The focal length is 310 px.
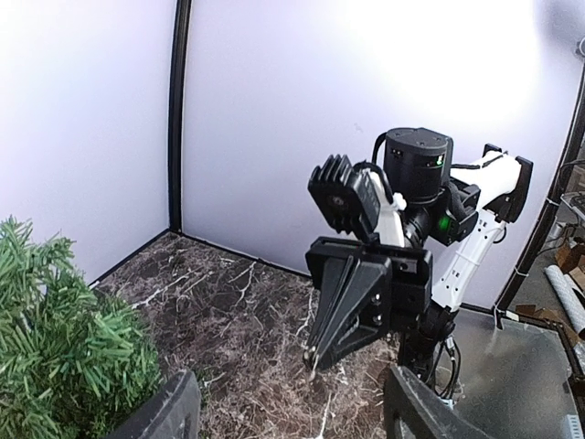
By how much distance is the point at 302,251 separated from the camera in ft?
2.871

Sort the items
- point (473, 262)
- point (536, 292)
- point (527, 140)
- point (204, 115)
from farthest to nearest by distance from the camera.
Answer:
1. point (536, 292)
2. point (204, 115)
3. point (527, 140)
4. point (473, 262)

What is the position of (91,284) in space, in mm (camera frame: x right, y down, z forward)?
(-488, 162, 680)

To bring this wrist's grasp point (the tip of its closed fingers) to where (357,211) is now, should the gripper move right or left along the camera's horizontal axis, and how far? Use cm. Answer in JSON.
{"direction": "right", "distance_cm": 4.4}

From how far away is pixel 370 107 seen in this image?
657 mm

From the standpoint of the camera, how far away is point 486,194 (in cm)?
35.9

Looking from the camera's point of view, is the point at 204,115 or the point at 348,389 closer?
the point at 348,389

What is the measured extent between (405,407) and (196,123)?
881 mm

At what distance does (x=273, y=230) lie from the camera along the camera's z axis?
0.881 meters

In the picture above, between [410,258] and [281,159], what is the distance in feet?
1.994

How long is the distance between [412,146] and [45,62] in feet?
2.043

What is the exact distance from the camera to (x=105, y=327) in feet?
0.533

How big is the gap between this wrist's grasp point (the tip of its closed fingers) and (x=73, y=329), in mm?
151

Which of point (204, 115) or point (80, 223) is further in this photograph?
point (204, 115)

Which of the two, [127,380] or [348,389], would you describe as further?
[348,389]

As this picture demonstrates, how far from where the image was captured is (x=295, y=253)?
0.884 meters

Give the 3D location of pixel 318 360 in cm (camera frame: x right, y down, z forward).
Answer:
(2.1, 8.8, 18.3)

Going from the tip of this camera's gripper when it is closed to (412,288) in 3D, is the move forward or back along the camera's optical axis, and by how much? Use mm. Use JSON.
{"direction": "forward", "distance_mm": 123}

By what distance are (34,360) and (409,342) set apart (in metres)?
0.650

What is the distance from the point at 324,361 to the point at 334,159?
12.8 centimetres

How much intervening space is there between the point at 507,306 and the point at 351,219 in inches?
31.28

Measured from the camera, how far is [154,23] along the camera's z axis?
24.99 inches

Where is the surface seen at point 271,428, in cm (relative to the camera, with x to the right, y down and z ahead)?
(-2.1, 33.6, 43.2)

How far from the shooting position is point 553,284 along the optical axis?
88.51 inches

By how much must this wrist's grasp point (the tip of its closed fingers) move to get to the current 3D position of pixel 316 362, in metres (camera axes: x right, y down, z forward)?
(0.018, 0.035, 0.091)

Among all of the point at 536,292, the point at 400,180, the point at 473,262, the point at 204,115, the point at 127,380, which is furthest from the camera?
the point at 536,292

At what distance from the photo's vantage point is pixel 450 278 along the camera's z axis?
0.518 meters
